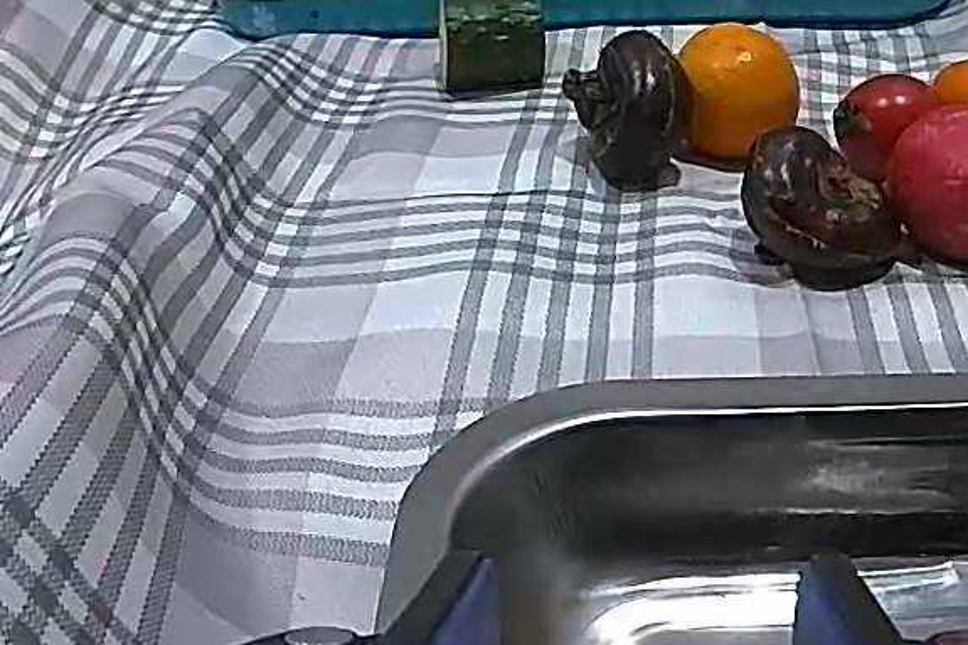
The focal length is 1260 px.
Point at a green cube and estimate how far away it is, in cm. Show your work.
Pixel: (494, 39)
Edge pixels: (440, 42), (546, 42)
Span in the image = 546 - 440 = 106 px
True span ≈ 3.7 cm
Distance from the camera = focal length · true span / span in the image = 1260 · 3.7 / 106 = 44.0 cm
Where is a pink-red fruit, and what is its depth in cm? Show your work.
Pixel: (958, 186)
Edge pixels: (961, 105), (961, 268)
Span in the image = 268 - 105 = 163 px
True span ≈ 4.4 cm
Distance from the camera = focal length · true span / span in the image = 1260 · 4.4 / 163 = 34.0 cm
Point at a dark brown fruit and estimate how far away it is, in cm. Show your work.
Pixel: (817, 209)
Edge pixels: (751, 156), (880, 277)
Span in the image = √((880 - 751)² + (277 - 156)²) = 177 px
True span ≈ 4.7 cm
Distance from the camera = focal length · true span / span in the image = 1260 · 4.7 / 177 = 33.5 cm
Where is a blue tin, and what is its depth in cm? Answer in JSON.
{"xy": [581, 2], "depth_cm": 48.0}
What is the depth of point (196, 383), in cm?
28.8
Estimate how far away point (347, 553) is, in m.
0.247
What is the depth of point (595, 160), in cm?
38.9
